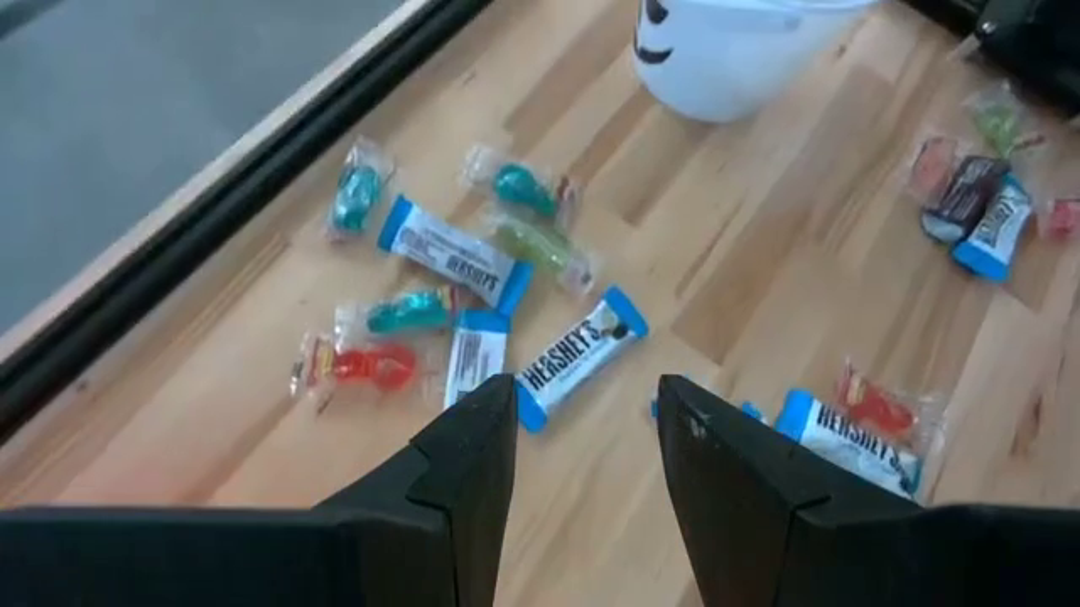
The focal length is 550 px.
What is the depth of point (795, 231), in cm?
36.9
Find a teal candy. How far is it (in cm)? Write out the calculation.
Pixel: (518, 188)
Endpoints: (494, 176), (554, 199)
Apparent span = √((554 - 494)² + (199 - 176)²) = 64 px
Actual span ≈ 4.0 cm
Depth = focal length × actual span / apparent span = 550 × 4.0 / 64 = 34.4 cm
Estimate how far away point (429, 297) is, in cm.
30.8
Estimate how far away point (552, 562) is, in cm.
28.1
